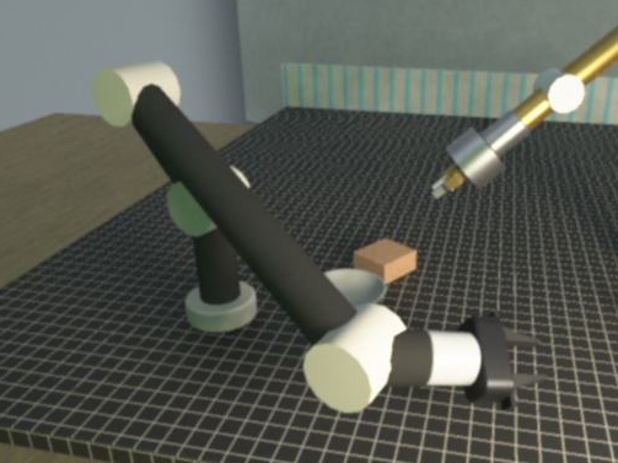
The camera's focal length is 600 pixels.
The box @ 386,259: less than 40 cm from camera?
No.
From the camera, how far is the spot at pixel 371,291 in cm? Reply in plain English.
The camera sees the spot at pixel 371,291 at a depth of 95.5 cm.
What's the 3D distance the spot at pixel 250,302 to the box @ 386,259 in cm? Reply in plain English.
The spot at pixel 250,302 and the box @ 386,259 sit about 24.2 cm from each other.
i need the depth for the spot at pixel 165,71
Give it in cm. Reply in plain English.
The spot at pixel 165,71 lies at roughly 85.5 cm from the camera.
